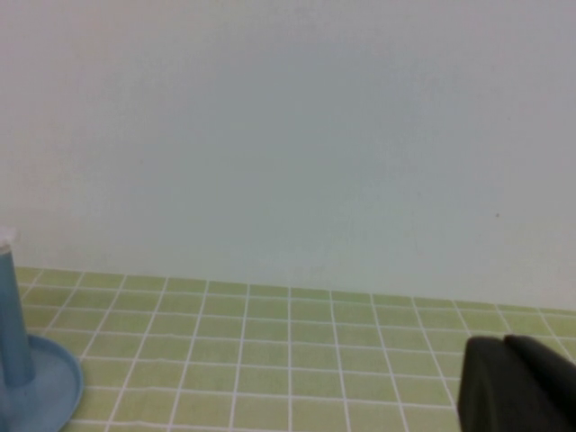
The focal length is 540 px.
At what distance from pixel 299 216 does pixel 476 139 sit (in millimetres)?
195

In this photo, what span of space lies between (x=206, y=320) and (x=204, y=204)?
12.3cm

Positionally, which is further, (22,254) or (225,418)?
(22,254)

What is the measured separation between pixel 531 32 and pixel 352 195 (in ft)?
0.731

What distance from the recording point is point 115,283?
23.90 inches

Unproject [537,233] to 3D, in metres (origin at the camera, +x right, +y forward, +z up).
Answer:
(0.276, 0.590, -0.011)

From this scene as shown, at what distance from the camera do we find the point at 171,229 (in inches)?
23.57

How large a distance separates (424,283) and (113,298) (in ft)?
1.129

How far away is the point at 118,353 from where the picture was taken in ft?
1.663

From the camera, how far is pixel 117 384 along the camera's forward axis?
1.546ft

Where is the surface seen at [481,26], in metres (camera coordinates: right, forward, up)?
(0.181, 0.496, 0.178)

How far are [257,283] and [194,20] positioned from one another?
0.291 meters

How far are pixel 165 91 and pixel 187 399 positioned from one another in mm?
287

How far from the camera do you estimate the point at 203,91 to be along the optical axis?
52.8 centimetres

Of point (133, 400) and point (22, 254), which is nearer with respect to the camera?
point (133, 400)

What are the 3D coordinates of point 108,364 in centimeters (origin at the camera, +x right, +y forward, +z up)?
(-15.5, 49.3, -12.7)

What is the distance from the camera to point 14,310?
44.0 centimetres

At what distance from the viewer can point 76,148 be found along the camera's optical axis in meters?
0.558

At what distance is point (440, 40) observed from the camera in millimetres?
502

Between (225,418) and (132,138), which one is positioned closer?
(225,418)

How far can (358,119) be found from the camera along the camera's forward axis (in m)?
0.537
